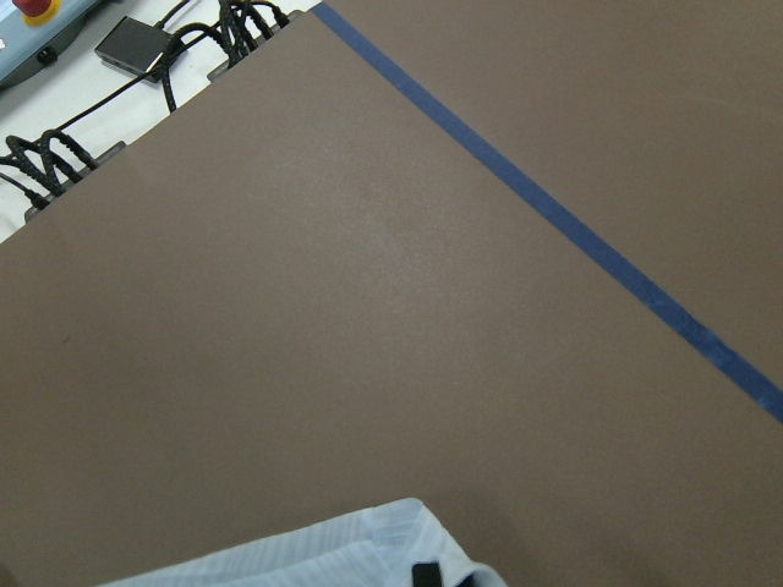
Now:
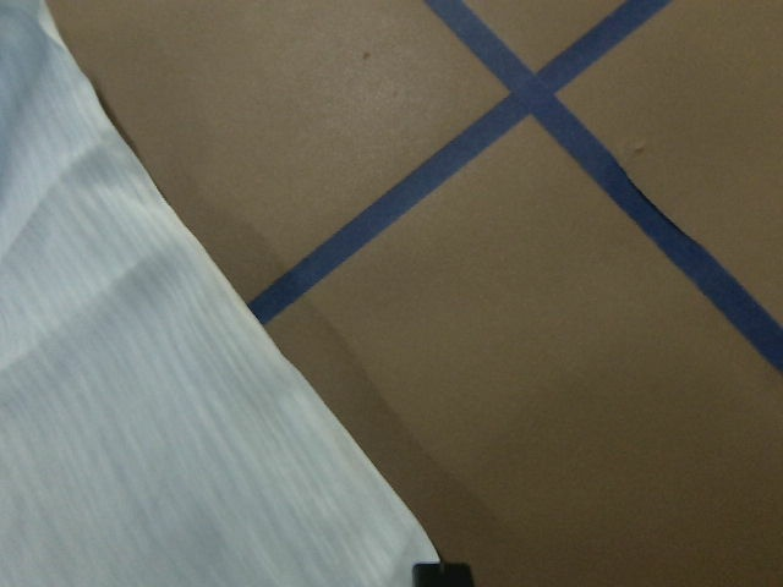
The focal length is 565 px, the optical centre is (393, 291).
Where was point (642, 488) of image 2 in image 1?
out of view
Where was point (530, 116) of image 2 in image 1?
out of view
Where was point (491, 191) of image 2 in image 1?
out of view
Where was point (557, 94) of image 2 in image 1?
out of view
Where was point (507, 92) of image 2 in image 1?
out of view
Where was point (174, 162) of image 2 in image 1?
out of view
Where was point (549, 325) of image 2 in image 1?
out of view
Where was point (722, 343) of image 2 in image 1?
out of view
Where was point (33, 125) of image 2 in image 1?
out of view
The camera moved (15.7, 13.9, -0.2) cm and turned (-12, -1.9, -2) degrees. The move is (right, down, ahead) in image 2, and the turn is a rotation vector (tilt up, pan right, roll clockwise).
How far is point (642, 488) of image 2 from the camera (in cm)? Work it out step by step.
In image 1: out of view, so can't triangulate
Depth by eye: about 16.2 cm
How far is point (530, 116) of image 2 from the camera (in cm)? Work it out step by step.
In image 1: out of view, so can't triangulate
Depth by eye: about 18.9 cm
